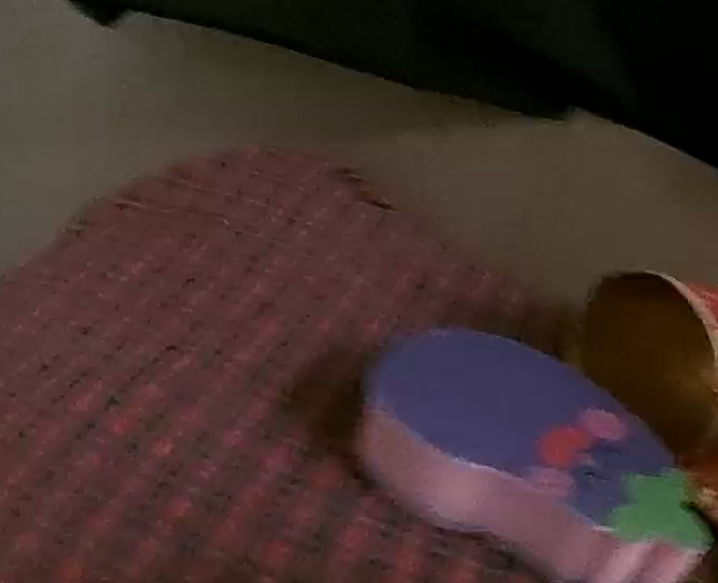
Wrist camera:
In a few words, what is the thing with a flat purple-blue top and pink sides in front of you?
a rounded box or lid with coloured shapes on top
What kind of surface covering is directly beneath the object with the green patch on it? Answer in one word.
Cloth
From the camera, how far is the spot located at column 701, row 368? A rough figure will do.
198 mm
Looking at this photo, what's the depth of the red checked cloth located at column 120, row 485? A rough figure will do.
179 mm
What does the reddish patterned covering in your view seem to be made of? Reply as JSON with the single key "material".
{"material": "fabric"}
